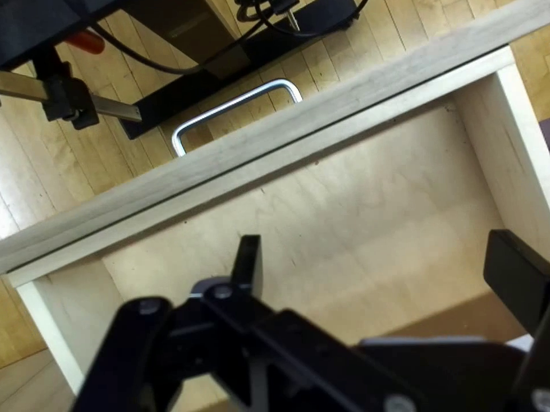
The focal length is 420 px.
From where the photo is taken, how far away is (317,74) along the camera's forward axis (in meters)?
1.003

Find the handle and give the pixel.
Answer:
[228,106]

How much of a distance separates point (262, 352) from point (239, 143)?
180 mm

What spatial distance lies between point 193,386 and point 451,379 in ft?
1.213

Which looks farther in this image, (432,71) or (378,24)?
(378,24)

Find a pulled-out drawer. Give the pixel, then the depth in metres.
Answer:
(361, 217), 0.369 metres

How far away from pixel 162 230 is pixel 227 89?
707mm

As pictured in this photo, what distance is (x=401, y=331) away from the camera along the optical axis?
1.235 ft

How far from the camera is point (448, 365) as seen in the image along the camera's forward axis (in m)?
0.088

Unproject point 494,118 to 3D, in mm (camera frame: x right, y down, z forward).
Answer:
(151, -61, 283)

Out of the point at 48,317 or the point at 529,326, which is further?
the point at 48,317

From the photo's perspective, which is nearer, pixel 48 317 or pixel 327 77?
pixel 48 317

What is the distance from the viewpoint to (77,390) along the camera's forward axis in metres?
0.319

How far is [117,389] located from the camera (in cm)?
8.4

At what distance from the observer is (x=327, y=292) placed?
381 millimetres

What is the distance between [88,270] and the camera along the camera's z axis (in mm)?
377

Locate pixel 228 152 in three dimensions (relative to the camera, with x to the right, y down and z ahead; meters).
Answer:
(-0.028, -0.033, 0.259)

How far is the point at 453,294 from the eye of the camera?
370 mm

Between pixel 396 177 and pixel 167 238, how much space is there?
0.212 meters
